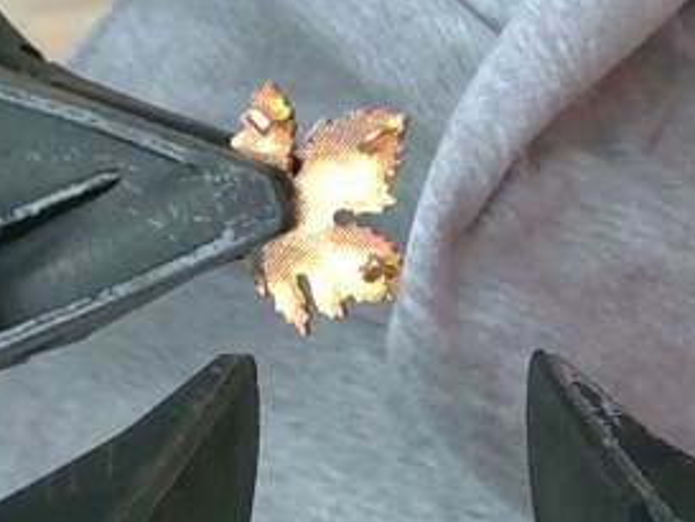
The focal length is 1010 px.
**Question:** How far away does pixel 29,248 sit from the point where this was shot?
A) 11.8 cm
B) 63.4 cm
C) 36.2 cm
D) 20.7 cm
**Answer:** D)

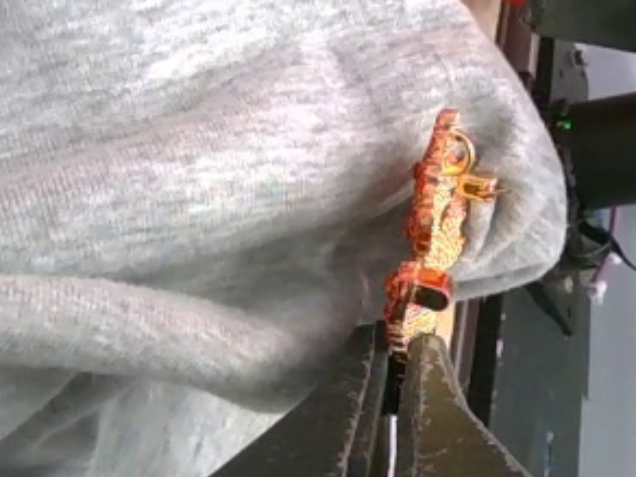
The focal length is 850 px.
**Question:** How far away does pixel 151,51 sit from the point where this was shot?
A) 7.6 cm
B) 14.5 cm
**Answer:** B)

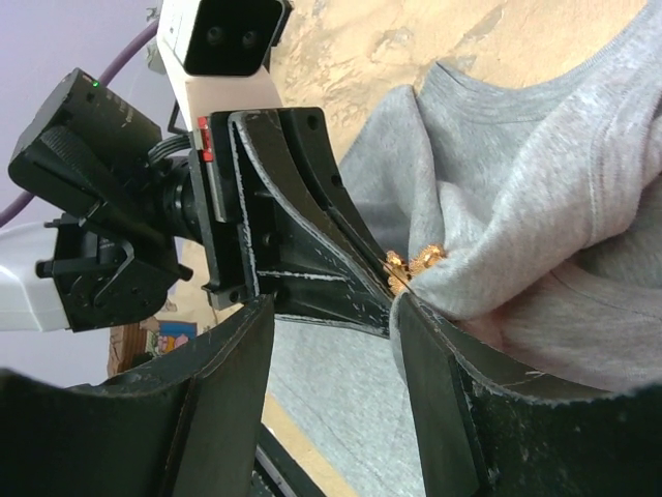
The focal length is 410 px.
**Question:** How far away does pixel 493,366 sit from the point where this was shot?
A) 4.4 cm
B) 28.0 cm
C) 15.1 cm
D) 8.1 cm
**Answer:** D)

